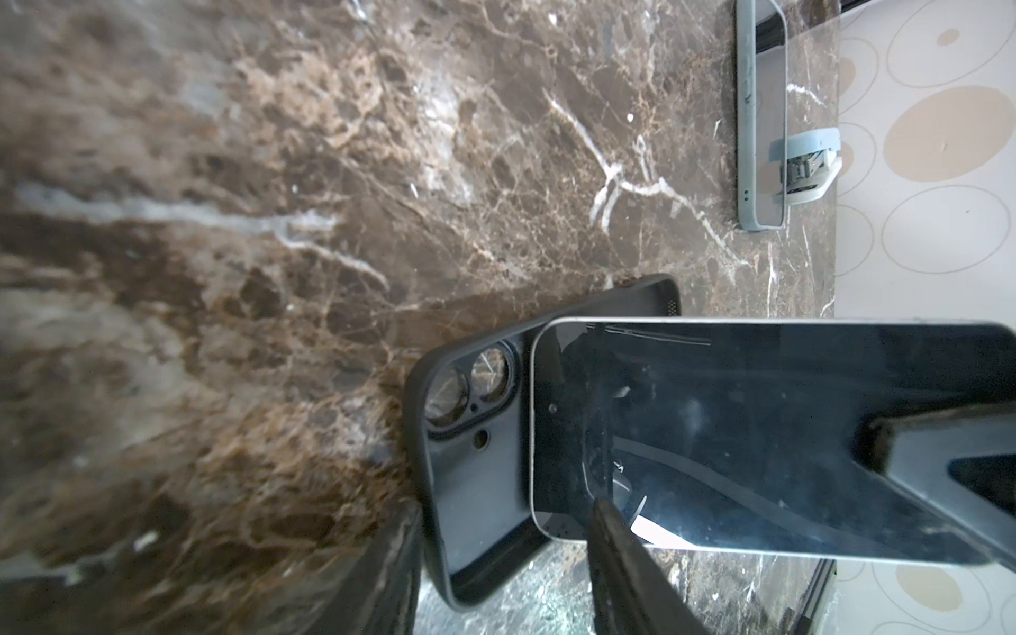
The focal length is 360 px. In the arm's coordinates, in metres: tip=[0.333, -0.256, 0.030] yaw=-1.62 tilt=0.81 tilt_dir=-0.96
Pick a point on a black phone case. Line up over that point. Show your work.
Black phone case: pixel (472, 467)
Where the gripper would land: (463, 497)
Offset right in the image ≈ 0.003 m
Offset up in the image ≈ 0.008 m
Image right, in the arm's axes = (cos(yaw), sin(yaw)) = (cos(-1.62), sin(-1.62)) = (-0.049, -0.999)
Image up, in the arm's axes = (-sin(yaw), cos(yaw)) = (0.999, -0.049)
Move = offset right * image right + offset up * image up = 0.003 * (-0.049, -0.999) + 0.008 * (0.999, -0.049) = (0.008, -0.003) m
Target = tip + move = (0.333, -0.256) + (0.008, -0.003) = (0.341, -0.259) m
Length of the move = sqrt(0.008^2 + (-0.003)^2) = 0.009 m
Lined up before moving (within 0.02 m)? 0.009 < 0.02, so yes
